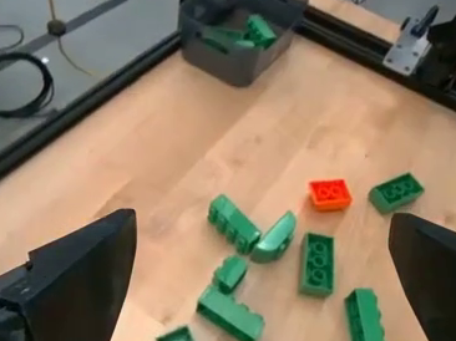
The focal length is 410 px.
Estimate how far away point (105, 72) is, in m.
1.894
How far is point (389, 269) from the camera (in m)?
0.466
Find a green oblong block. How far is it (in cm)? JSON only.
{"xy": [270, 248], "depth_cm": 42.5}
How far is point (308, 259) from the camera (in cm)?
44.0
